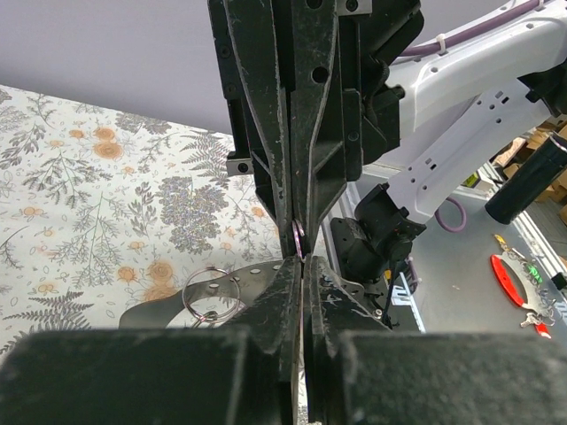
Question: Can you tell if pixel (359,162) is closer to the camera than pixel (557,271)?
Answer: yes

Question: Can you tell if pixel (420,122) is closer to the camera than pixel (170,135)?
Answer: yes

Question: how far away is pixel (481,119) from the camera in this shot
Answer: 16.4 inches

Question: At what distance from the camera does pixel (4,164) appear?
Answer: 20.9 inches

